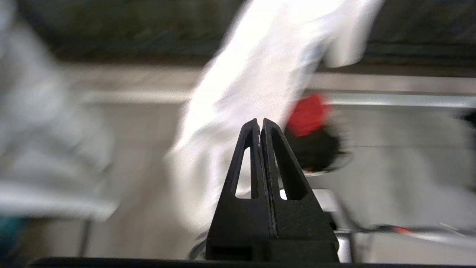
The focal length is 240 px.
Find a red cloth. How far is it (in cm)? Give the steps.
Pixel: (308, 117)
Endpoints: (288, 128), (325, 103)
Size in the image = √((325 − 288)² + (128 − 103)²) = 45 px
Real size ≈ 18.6 cm
Distance from the camera = focal length × real size ÷ size in the image = 240 × 18.6 ÷ 45 = 99.2 cm
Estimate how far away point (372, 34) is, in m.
1.02
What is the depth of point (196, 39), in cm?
107.5
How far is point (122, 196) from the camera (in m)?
1.17
